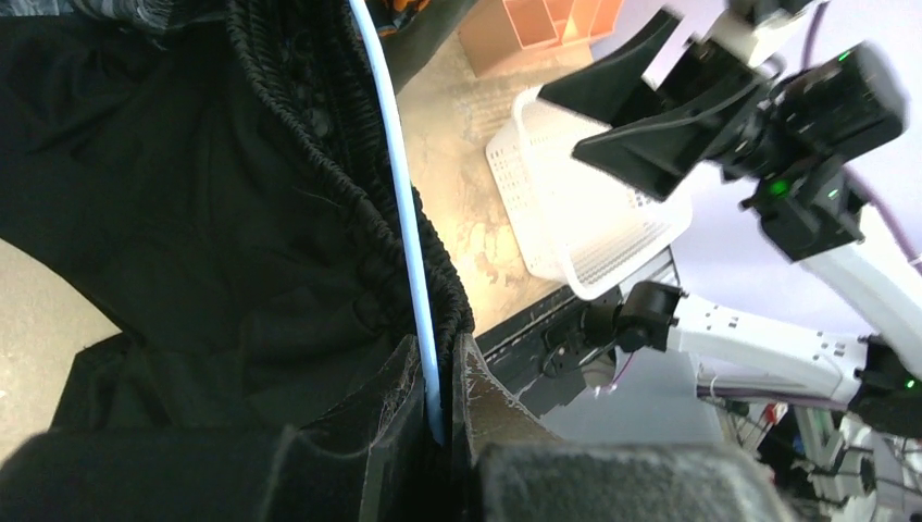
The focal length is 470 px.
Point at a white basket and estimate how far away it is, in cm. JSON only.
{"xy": [594, 228], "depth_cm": 76.3}
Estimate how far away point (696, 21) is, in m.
0.740
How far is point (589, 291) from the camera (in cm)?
57.7
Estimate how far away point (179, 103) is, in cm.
39.0
